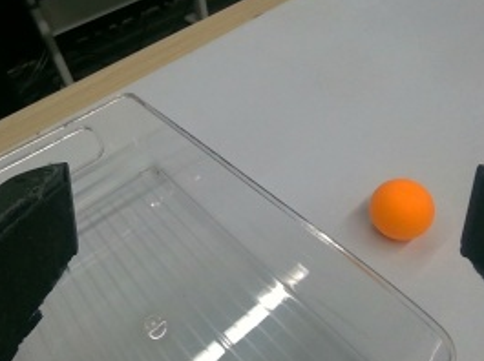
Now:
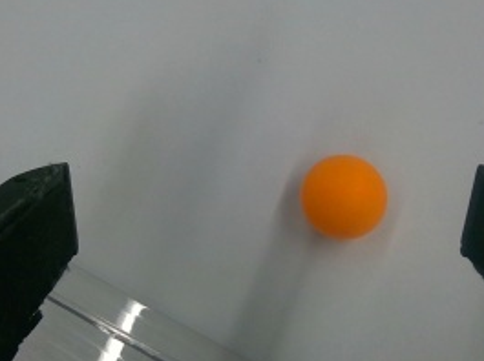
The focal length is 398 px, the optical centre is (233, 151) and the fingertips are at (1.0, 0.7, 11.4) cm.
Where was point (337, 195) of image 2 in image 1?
[396, 201]
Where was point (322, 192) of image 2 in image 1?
[383, 201]
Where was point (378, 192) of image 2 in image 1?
[428, 207]
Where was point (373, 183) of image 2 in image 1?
[424, 200]
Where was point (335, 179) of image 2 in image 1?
[394, 193]
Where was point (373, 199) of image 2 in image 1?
[422, 212]
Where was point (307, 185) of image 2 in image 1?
[374, 196]
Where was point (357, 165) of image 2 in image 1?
[412, 186]
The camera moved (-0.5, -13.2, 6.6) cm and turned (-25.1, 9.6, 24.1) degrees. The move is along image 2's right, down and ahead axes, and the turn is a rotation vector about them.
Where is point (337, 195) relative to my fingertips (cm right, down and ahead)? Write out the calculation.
In image 1: (396, 201)
Lens distortion: small
Corrected for the turn = (396, 201) rotated by (25.1, -9.6, -24.1) degrees = (301, -31)
Shift in y = -31 - 195 = -226 px
Pixels from centre = -31 - 151 = -182 px
Depth = (focal length * move down - pixels from centre * move ahead) / shift = (398 * (-13.2) - (-182) * 6.6) / (-226) = (-5253.6 - (-1201.2)) / (-226) = -4052.4 / (-226) = 17.9 cm
Right of the camera = (x - centre x) * depth / focal length = (337 - 233) * 17.9 / 398 = 4.7 cm
Down from the camera = (y - centre y) * depth / focal length = (195 - 151) * 17.9 / 398 = 2.0 cm
Offset = (right, down, depth) - fingertips = (4.7, 2.0, 17.9) - (1.0, 0.7, 11.4) = (3.7, 1.3, 6.5) cm
Would the fingertips close on that exact spot? no
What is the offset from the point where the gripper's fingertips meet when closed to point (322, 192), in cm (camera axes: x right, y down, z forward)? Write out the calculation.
In image 1: (383, 201)
Lens distortion: small
Corrected for the turn = (383, 201) rotated by (25.1, -9.6, -24.1) degrees = (290, -26)
Shift in y = -26 - 192 = -218 px
Pixels from centre = -26 - 151 = -177 px
Depth = (focal length * move down - pixels from centre * move ahead) / shift = (398 * (-13.2) - (-177) * 6.6) / (-218) = (-5253.6 - (-1168.2)) / (-218) = -4085.4 / (-218) = 18.7 cm
Right of the camera = (x - centre x) * depth / focal length = (322 - 233) * 18.7 / 398 = 4.2 cm
Down from the camera = (y - centre y) * depth / focal length = (192 - 151) * 18.7 / 398 = 1.9 cm
Offset = (right, down, depth) - fingertips = (4.2, 1.9, 18.7) - (1.0, 0.7, 11.4) = (3.2, 1.2, 7.3) cm
Would the fingertips close on that exact spot? no
